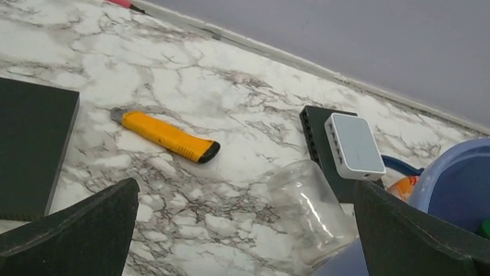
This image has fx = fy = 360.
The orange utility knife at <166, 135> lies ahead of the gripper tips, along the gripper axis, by 0.216 m.
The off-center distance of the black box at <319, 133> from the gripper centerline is 0.094 m to the right.
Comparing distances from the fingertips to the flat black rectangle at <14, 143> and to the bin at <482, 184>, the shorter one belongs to the bin.
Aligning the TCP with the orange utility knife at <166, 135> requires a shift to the left.
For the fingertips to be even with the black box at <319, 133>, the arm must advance 0.282 m.
